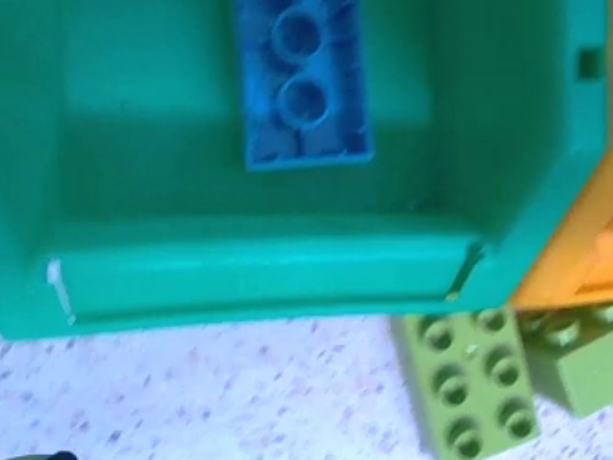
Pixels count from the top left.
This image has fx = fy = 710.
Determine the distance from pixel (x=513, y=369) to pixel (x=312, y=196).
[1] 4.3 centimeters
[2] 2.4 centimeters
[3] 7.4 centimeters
[3]
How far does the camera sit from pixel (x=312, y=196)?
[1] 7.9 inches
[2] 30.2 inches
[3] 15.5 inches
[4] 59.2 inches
[1]
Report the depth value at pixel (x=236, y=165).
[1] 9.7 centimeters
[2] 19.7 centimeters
[2]
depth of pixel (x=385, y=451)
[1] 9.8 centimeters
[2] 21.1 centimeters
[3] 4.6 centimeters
[2]
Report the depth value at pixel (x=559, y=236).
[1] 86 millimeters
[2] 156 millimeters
[2]
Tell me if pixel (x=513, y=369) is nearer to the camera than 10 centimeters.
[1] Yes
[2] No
[2]
